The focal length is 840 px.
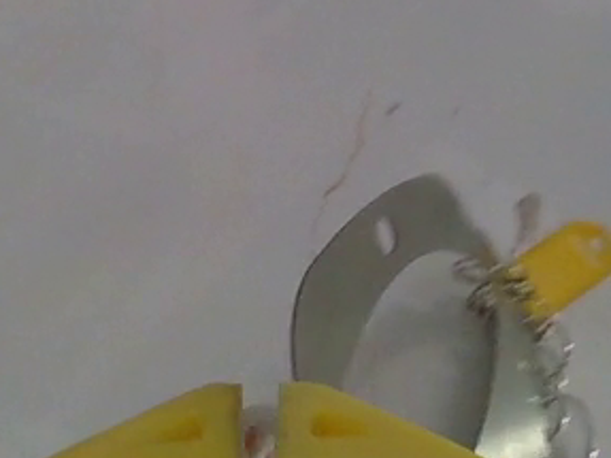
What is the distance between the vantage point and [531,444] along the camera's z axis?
0.924ft

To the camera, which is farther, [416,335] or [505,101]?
[505,101]

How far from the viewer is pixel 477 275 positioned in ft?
0.996

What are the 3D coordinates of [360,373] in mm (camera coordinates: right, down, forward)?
(18, 48, 291)

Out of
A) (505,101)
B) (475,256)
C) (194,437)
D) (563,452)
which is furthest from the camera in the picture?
(505,101)

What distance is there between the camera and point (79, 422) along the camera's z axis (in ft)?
0.930

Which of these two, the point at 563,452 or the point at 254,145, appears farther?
the point at 254,145

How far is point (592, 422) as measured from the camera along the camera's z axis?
0.945 ft

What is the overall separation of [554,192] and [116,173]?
6.45 inches

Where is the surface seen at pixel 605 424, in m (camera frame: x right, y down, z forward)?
(0.097, 0.062, 0.288)

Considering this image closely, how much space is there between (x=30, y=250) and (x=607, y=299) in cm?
20.5

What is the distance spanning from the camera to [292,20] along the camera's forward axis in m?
0.341

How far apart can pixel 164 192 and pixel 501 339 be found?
130 millimetres

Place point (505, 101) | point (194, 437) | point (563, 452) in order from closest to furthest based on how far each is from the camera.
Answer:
point (194, 437)
point (563, 452)
point (505, 101)

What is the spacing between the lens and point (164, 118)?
1.063ft

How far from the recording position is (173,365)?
0.955 feet

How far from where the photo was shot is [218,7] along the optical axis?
0.343 meters

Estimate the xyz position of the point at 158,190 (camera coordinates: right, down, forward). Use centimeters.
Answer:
(-5.5, -1.5, 31.3)

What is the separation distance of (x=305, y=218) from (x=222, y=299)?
4.2 cm

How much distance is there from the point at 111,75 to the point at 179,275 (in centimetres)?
9.0

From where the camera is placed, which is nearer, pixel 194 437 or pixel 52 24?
pixel 194 437

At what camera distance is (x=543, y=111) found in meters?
0.328

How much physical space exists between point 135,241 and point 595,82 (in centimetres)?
18.9
